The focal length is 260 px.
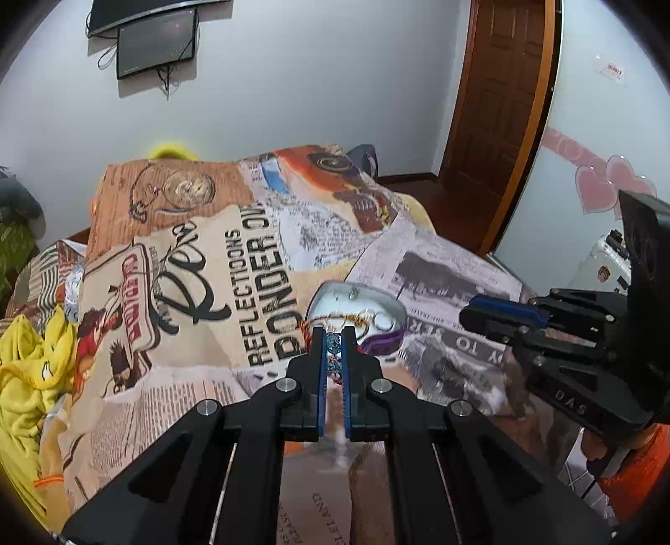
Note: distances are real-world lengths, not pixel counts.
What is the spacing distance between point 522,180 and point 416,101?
110.6 cm

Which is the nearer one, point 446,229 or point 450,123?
point 446,229

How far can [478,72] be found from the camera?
1.308 m

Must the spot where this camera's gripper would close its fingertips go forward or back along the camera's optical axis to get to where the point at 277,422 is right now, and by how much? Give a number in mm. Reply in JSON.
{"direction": "back", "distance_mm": 66}

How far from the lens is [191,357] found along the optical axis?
8.06 inches

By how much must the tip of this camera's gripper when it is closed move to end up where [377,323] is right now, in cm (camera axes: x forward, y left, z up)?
(11.3, -4.1, -1.6)

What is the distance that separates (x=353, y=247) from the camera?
1.243ft

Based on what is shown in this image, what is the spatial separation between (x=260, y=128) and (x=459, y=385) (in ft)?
4.811

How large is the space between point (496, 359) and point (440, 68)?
2165 millimetres

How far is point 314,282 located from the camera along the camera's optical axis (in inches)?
12.44

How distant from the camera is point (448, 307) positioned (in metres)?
0.286

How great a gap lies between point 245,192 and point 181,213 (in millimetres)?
163

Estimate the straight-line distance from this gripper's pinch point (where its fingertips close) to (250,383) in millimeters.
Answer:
127

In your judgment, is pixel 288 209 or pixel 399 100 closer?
pixel 288 209

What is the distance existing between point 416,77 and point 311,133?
934 mm

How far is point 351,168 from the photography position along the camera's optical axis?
2.416 ft

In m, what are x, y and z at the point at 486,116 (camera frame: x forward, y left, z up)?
(1.442, -1.142, 1.161)

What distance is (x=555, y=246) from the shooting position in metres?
0.867

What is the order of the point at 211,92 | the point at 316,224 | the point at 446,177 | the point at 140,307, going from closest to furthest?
the point at 140,307 → the point at 316,224 → the point at 211,92 → the point at 446,177

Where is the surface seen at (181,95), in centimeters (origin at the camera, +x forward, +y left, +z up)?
(88.0, 76.3, 86.5)

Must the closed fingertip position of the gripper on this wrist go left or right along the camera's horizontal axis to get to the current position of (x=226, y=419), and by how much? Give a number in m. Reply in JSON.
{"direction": "left", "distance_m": 0.034}

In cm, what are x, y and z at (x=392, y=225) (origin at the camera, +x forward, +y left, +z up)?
(46.1, -10.4, 8.2)

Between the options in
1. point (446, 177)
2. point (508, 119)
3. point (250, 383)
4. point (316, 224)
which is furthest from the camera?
point (446, 177)

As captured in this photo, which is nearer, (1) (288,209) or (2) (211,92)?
(1) (288,209)

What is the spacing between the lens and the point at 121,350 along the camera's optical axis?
0.214 m

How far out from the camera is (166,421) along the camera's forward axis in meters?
0.140

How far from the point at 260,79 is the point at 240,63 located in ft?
0.497
